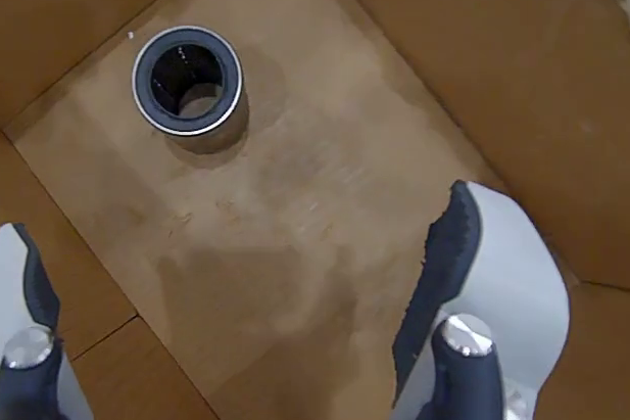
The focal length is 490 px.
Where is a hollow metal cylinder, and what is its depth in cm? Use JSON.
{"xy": [190, 93], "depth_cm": 28.2}
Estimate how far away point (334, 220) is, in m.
0.283
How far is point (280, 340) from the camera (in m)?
0.283
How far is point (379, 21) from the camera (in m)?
0.278
